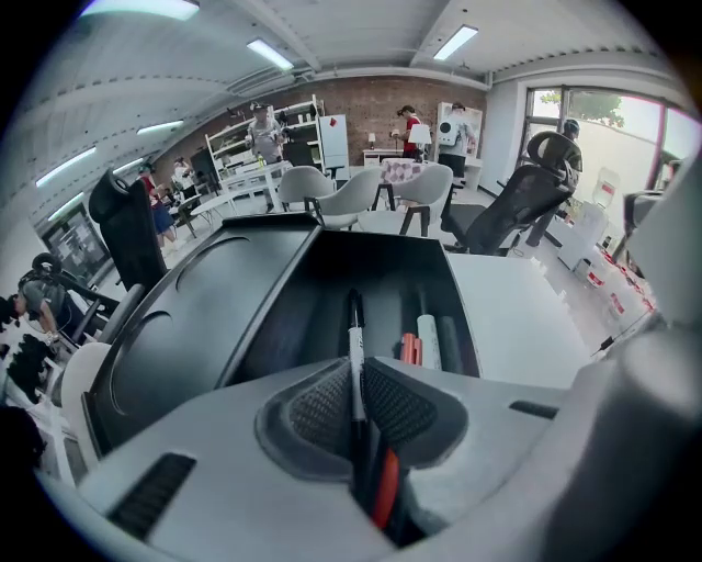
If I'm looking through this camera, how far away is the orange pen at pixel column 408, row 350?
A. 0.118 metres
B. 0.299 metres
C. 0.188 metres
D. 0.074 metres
A
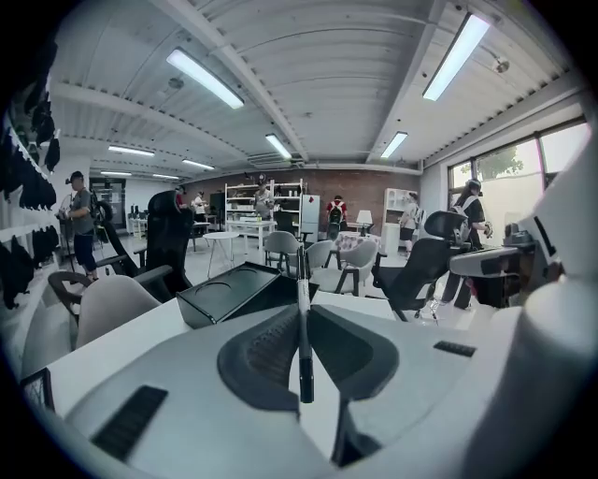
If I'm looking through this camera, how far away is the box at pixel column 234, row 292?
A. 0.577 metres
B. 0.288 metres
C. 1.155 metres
B
